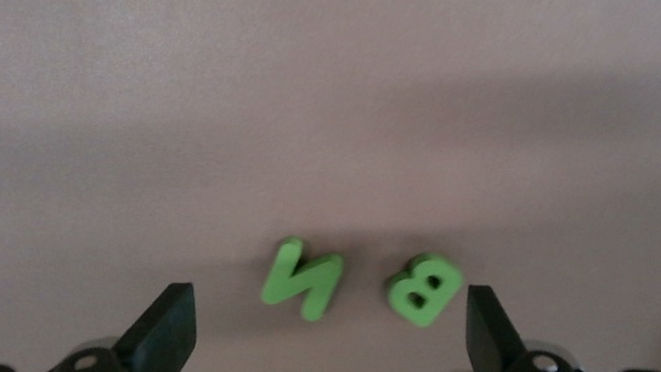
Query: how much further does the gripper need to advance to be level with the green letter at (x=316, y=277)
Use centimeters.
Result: Approximately 5.2 centimeters.
